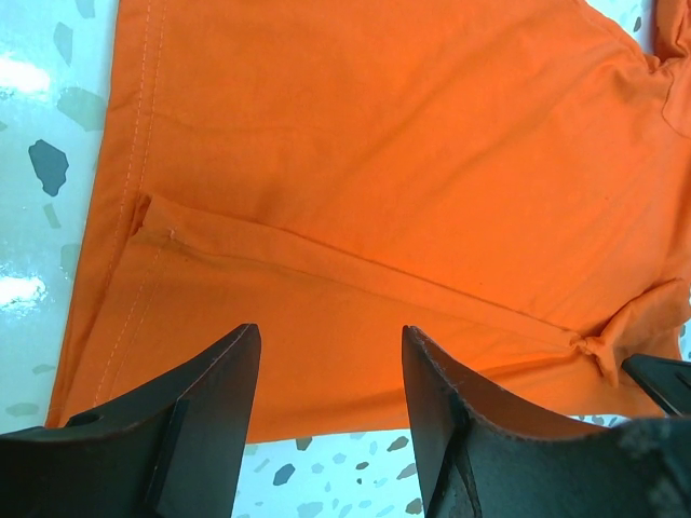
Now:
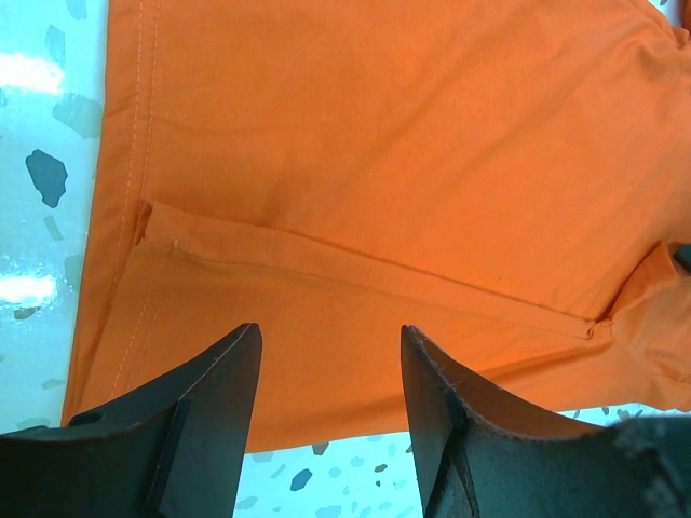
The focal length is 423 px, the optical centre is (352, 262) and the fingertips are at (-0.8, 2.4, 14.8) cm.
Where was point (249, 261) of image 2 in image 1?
[242, 255]
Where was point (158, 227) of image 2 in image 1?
[156, 218]
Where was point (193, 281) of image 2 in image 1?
[187, 272]
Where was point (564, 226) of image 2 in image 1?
[543, 236]
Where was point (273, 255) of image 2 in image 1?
[265, 250]
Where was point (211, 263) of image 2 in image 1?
[204, 256]
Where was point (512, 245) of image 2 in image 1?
[493, 252]
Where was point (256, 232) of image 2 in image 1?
[249, 228]
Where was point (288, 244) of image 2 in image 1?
[280, 241]
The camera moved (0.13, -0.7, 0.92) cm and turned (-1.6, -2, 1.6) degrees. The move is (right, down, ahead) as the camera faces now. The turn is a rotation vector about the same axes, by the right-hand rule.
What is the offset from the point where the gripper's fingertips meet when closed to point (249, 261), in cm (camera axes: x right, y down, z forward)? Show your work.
Match in image 1: (242, 255)
Lens distortion: small
Corrected for the turn = (242, 255) rotated by (1.6, 2, -1.6) degrees = (257, 246)
Shift in y = 246 - 261 = -15 px
Pixels from centre = 246 - 262 = -16 px
Depth = (focal length * move down - pixels from centre * move ahead) / shift = (423 * (-0.7) - (-16) * 0.92) / (-15) = (-296.1 - (-14.72)) / (-15) = -281.38 / (-15) = 18.8 cm
Right of the camera = (x - centre x) * depth / focal length = (249 - 352) * 18.8 / 423 = -4.6 cm
Down from the camera = (y - centre y) * depth / focal length = (261 - 262) * 18.8 / 423 = 0.0 cm
Offset = (right, down, depth) - fingertips = (-4.6, 0.0, 18.8) - (-0.8, 2.4, 14.8) = (-3.8, -2.4, 4.0) cm
Between the fingers? no
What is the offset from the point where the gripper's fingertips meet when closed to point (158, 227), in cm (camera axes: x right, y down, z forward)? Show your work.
Match in image 1: (156, 218)
Lens distortion: small
Corrected for the turn = (156, 218) rotated by (1.6, 2, -1.6) degrees = (172, 212)
Shift in y = 212 - 227 = -15 px
Pixels from centre = 212 - 262 = -50 px
Depth = (focal length * move down - pixels from centre * move ahead) / shift = (423 * (-0.7) - (-50) * 0.92) / (-15) = (-296.1 - (-46)) / (-15) = -250.1 / (-15) = 16.7 cm
Right of the camera = (x - centre x) * depth / focal length = (158 - 352) * 16.7 / 423 = -7.7 cm
Down from the camera = (y - centre y) * depth / focal length = (227 - 262) * 16.7 / 423 = -1.4 cm
Offset = (right, down, depth) - fingertips = (-7.7, -1.4, 16.7) - (-0.8, 2.4, 14.8) = (-6.9, -3.8, 1.9) cm
Between the fingers? no
